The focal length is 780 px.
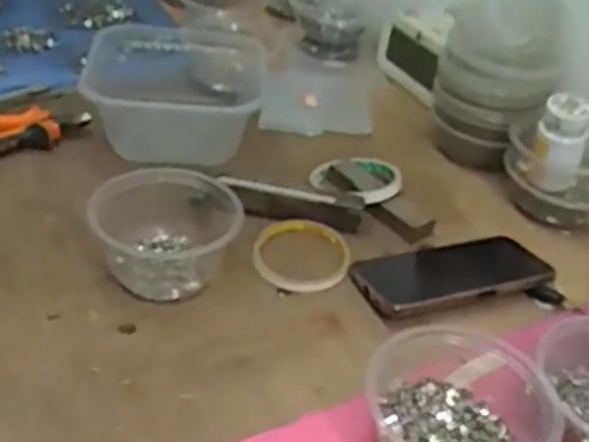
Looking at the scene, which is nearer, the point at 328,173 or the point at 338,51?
the point at 328,173

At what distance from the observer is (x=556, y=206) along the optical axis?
2.311 feet

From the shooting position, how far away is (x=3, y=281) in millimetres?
588

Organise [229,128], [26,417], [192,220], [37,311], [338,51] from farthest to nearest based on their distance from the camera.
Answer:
[338,51]
[229,128]
[192,220]
[37,311]
[26,417]

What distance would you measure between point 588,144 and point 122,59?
1.481ft

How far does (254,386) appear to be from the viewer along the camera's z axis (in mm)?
543

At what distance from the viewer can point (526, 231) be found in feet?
2.399

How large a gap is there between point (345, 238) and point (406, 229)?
0.056 meters

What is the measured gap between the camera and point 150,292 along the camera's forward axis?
590 mm

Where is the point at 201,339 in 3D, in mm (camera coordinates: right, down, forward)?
(-66, 85, 555)

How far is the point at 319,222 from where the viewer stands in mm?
672

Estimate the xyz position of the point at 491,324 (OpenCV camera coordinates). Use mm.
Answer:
(156, 82, 609)

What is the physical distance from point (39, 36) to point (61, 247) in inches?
12.05

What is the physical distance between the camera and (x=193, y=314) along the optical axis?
57.9 cm

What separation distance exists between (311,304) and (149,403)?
5.99 inches

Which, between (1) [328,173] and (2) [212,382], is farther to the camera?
(1) [328,173]

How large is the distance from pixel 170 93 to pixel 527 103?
376 mm

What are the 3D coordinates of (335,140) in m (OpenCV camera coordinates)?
(0.043, -0.084, 0.806)

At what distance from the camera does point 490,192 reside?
761 mm

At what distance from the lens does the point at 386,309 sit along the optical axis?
23.27 inches

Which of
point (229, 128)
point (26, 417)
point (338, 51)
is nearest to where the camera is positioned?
point (26, 417)

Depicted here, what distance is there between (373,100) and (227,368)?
46.7 cm
